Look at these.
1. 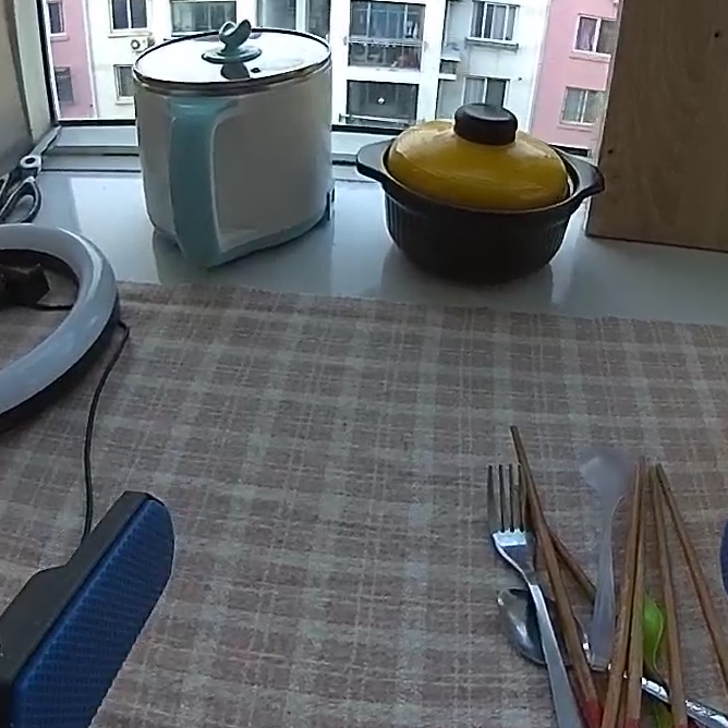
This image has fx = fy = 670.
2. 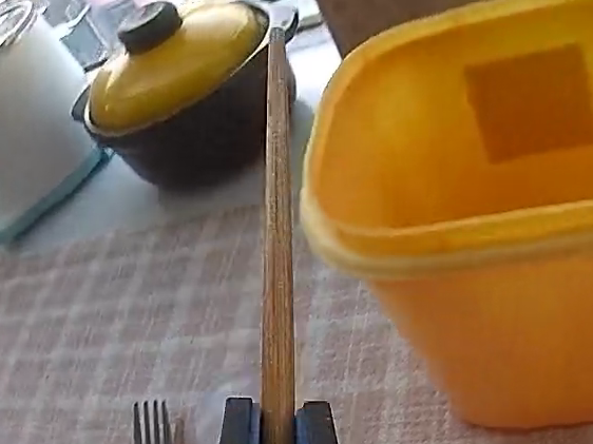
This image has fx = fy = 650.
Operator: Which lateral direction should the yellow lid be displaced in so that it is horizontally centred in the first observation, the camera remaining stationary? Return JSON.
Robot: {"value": "left"}
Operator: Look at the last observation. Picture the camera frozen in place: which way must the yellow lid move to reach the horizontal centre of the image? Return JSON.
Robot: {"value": "right"}
